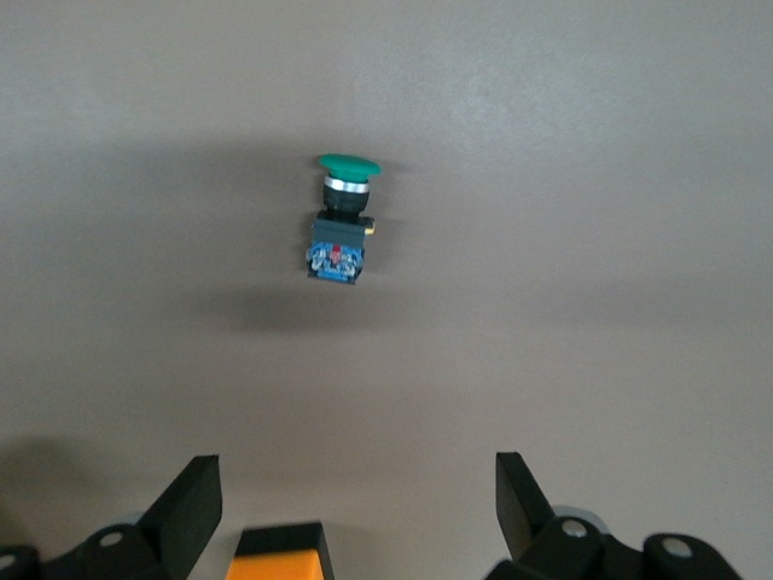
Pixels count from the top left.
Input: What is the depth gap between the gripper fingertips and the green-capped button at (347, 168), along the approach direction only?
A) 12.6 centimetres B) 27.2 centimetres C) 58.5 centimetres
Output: A) 12.6 centimetres
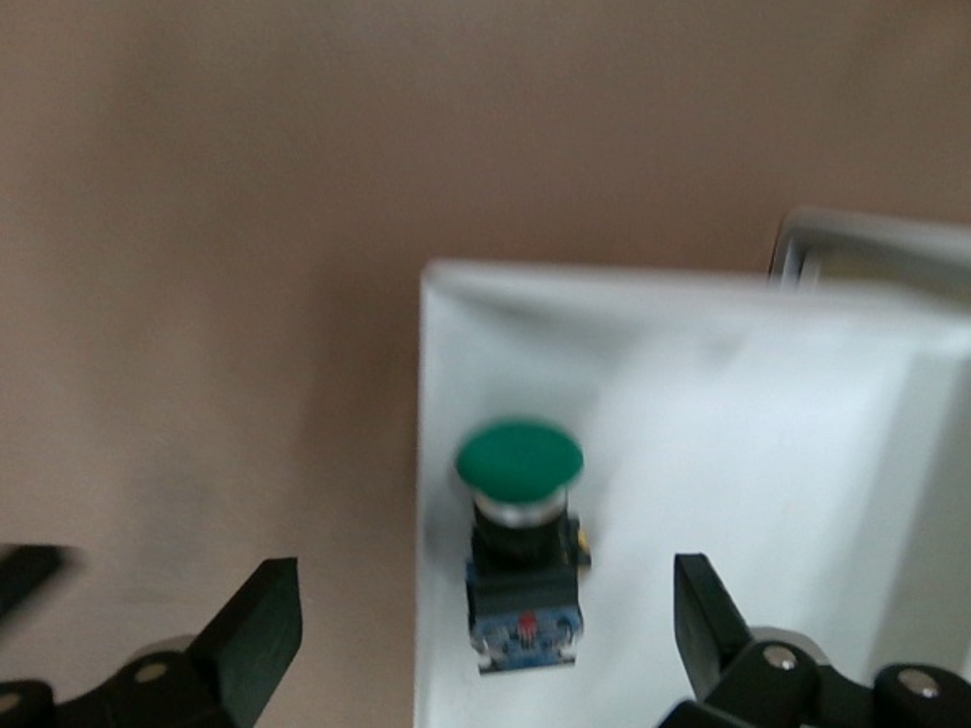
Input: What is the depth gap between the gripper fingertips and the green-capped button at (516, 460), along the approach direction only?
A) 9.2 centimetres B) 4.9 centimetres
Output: B) 4.9 centimetres
